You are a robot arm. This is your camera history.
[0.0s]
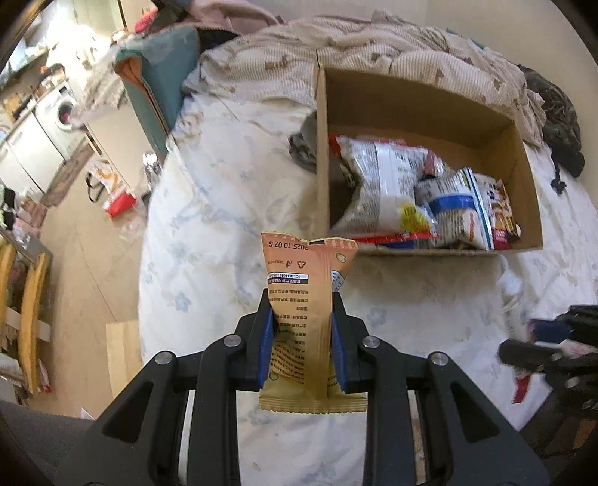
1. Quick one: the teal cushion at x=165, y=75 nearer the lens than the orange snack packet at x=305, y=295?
no
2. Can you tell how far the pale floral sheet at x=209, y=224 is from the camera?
0.268 m, roughly.
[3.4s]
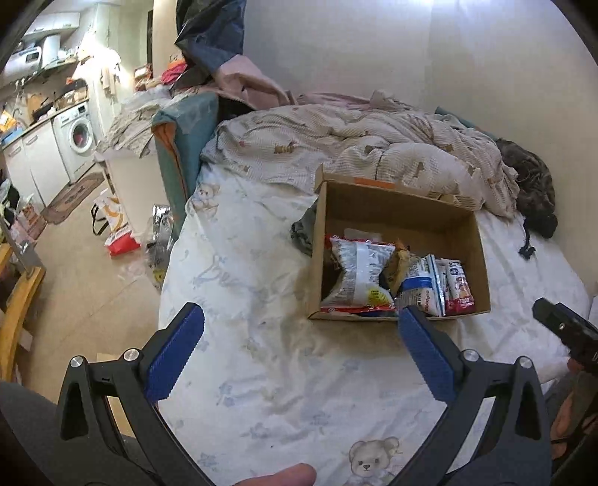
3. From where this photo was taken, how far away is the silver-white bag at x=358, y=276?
It's roughly 0.256 m from the lens.
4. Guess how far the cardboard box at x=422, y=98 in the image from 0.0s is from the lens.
I'd estimate 0.203 m.
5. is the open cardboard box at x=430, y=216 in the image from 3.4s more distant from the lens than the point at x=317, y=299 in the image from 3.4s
yes
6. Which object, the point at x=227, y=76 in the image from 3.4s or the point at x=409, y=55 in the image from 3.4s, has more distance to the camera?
The point at x=409, y=55 in the image from 3.4s, I'd say.
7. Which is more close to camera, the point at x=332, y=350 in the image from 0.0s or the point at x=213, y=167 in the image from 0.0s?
The point at x=332, y=350 in the image from 0.0s, by the look of it.
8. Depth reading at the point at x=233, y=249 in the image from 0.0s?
Looks like 0.246 m.
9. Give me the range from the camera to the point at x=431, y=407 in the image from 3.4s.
The point at x=431, y=407 in the image from 3.4s sits about 0.216 m away.
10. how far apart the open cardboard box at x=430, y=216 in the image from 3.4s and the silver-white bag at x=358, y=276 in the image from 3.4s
They're about 0.210 m apart.
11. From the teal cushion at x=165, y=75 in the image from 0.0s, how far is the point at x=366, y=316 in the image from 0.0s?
Around 0.567 m.
